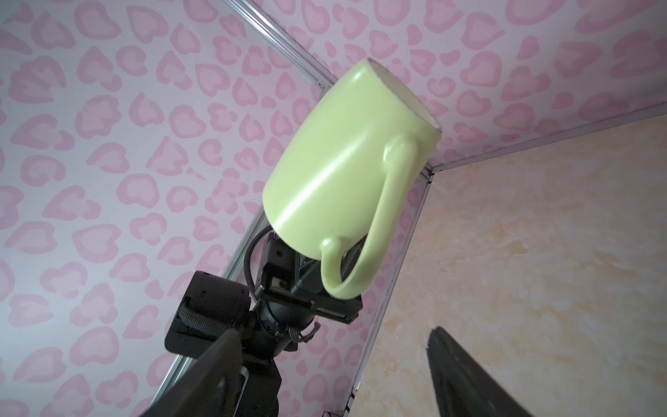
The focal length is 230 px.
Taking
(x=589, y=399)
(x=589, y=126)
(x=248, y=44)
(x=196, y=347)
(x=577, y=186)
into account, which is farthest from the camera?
(x=248, y=44)

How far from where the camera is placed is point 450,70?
486 mm

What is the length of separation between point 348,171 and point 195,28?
2.104ft

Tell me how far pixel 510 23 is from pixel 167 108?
0.67 m

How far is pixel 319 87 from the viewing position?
0.65 m

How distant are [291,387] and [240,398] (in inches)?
17.67

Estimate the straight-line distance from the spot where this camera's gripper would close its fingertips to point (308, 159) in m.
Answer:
0.09

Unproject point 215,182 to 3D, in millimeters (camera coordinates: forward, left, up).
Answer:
(540, 269, 58)

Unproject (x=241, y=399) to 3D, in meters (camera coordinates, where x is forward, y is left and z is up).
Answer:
(0.220, 0.085, -0.168)

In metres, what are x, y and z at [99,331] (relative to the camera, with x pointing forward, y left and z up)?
(0.445, 0.445, -0.218)

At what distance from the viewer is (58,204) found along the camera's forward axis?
432 millimetres

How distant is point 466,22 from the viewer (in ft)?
1.33

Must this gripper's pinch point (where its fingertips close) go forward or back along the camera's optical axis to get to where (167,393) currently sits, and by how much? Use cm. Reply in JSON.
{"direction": "back", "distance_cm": 3.1}

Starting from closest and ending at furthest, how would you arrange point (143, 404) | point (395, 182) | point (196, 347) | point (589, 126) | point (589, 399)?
point (395, 182) → point (196, 347) → point (589, 399) → point (589, 126) → point (143, 404)

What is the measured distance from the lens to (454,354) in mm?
76

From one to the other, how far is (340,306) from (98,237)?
1.715ft

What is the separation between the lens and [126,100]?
0.48 m

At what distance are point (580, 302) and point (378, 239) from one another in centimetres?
40.5

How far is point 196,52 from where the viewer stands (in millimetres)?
535

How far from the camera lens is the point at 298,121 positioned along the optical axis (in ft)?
2.06

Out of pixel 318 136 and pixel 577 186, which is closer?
pixel 318 136

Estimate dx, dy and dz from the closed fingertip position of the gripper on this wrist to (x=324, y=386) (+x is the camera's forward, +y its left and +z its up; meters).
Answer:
(0.530, 0.019, -0.394)

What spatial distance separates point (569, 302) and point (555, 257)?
0.223 feet

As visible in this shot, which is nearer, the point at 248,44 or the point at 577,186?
the point at 577,186

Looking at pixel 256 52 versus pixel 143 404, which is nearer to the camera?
pixel 143 404

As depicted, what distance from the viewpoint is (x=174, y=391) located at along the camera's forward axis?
6.4 cm

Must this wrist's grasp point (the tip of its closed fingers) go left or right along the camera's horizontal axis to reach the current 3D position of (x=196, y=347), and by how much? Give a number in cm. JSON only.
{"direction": "left", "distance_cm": 13.0}
